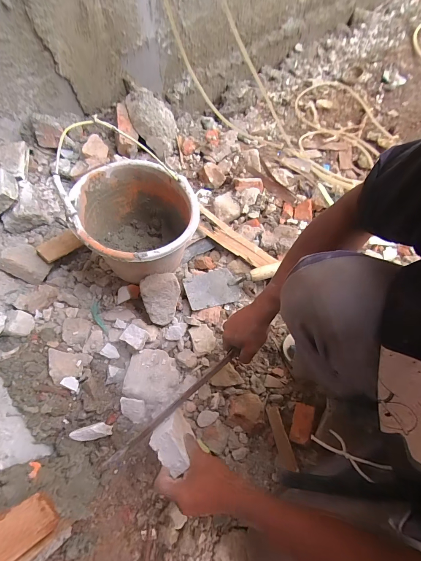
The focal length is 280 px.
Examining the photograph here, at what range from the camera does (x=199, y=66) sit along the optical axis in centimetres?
109.2

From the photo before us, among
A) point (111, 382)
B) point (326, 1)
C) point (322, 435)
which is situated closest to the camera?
point (322, 435)

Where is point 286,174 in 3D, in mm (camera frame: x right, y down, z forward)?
(244, -340, 909)

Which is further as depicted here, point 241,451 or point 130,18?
point 130,18

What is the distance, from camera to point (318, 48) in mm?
1297

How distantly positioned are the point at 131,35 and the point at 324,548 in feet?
4.026

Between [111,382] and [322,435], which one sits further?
[111,382]

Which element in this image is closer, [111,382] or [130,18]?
[111,382]

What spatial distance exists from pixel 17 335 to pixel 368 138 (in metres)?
1.328

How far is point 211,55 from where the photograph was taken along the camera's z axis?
1.094m

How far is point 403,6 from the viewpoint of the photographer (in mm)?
1400

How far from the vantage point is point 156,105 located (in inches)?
36.22

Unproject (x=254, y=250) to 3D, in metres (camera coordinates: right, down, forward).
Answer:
(0.117, -0.080, 0.749)

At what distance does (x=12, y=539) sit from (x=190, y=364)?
35.3 centimetres

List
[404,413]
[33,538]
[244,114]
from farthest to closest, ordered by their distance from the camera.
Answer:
[244,114]
[33,538]
[404,413]

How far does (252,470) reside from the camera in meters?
0.558

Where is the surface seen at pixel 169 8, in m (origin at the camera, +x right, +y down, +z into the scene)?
(-0.126, -0.830, 0.861)

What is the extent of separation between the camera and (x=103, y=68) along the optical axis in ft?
2.861

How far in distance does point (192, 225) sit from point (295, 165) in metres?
0.556

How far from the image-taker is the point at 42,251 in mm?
682

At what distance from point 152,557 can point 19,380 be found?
0.413 m

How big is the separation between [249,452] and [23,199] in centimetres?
80.2

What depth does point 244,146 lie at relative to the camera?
107.5 centimetres
